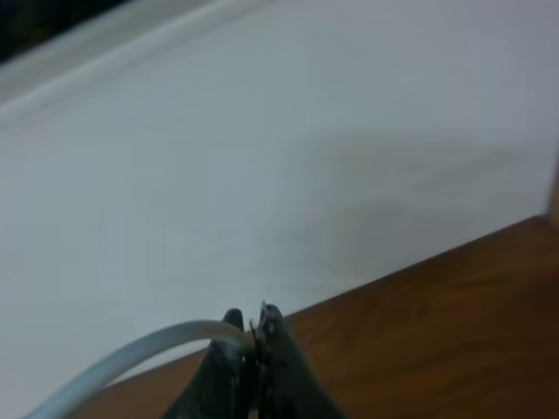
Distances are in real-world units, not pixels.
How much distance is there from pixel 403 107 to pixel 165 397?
16.40 inches

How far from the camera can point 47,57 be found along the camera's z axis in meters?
0.253

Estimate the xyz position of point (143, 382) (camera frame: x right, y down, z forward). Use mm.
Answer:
(-175, 223, 470)

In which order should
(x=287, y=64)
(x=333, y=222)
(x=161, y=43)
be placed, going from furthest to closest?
(x=333, y=222) > (x=287, y=64) > (x=161, y=43)

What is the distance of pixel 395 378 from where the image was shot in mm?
405

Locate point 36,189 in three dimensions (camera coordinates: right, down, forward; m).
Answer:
(-0.192, -0.016, 0.281)

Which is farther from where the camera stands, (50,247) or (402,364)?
(402,364)

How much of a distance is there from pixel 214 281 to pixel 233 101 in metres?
0.204

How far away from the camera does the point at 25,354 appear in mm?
394

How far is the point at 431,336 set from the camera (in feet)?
1.394

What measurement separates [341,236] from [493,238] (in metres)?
0.206

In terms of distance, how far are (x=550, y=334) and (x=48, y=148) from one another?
49.0cm

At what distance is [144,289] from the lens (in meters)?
0.385

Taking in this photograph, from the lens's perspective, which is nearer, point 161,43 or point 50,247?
point 161,43

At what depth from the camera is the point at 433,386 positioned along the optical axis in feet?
1.284

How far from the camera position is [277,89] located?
0.959 ft

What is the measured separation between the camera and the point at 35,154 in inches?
10.41

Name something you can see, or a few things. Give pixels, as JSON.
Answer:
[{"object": "white cable", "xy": [125, 363]}]
